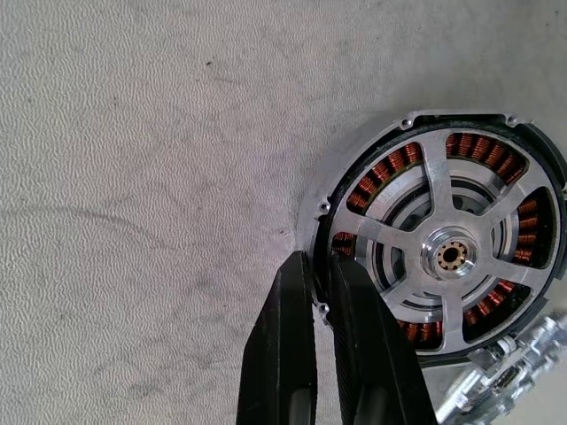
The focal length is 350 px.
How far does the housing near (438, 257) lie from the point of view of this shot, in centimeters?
10.2 centimeters

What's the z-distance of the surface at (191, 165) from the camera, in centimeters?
12.1 centimeters

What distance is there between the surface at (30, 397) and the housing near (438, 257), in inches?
5.3 inches

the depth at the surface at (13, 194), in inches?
4.0 inches

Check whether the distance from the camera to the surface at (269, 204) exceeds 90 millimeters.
Yes

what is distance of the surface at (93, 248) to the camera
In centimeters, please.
11.2 centimeters

